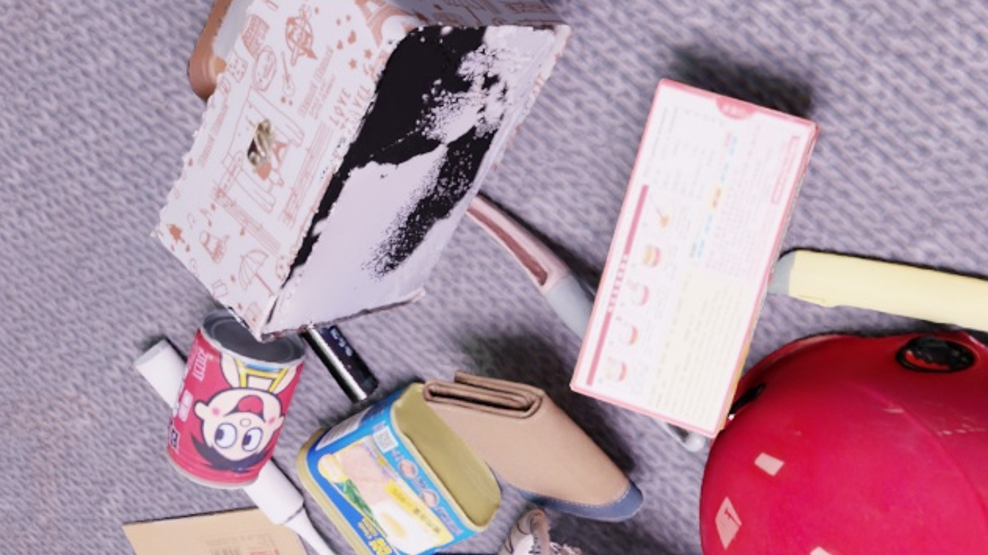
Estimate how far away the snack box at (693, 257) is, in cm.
69.2
